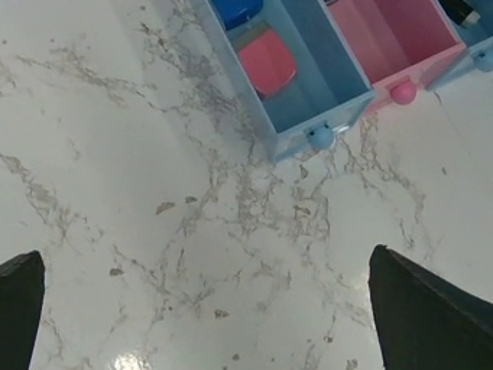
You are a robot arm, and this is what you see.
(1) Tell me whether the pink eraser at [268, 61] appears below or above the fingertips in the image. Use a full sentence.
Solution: In the image, the pink eraser at [268, 61] is above the fingertips.
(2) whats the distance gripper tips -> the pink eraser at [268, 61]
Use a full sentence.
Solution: The gap between the jaw tips and the pink eraser at [268, 61] is about 31.8 centimetres.
